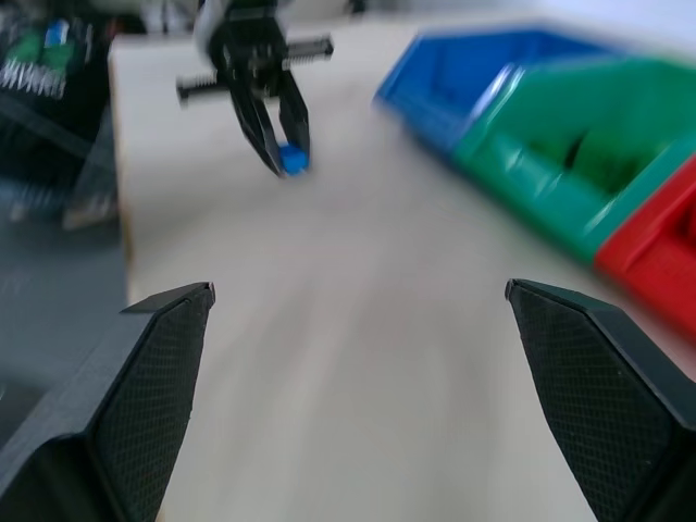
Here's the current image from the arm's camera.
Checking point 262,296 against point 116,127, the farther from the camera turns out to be point 116,127.
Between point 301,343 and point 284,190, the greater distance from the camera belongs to point 284,190.
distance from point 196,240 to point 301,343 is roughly 104 millimeters
